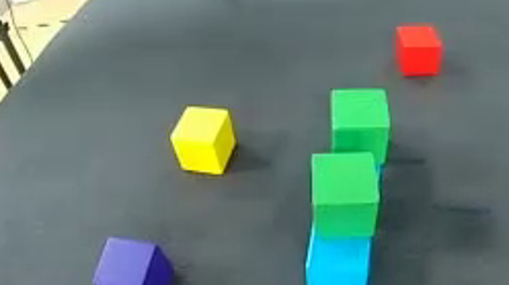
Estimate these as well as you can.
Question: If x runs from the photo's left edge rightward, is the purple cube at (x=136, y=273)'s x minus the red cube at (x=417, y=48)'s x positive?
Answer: No

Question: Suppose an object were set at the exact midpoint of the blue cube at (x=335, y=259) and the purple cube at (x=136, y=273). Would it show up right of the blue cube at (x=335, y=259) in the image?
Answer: No

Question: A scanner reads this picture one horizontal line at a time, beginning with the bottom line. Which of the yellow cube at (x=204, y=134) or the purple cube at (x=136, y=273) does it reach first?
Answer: The purple cube

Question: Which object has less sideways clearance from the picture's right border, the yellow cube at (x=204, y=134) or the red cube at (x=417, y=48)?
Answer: The red cube

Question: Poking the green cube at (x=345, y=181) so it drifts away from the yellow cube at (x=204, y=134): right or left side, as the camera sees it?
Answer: Left

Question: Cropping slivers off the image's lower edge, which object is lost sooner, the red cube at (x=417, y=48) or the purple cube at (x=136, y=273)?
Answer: The purple cube

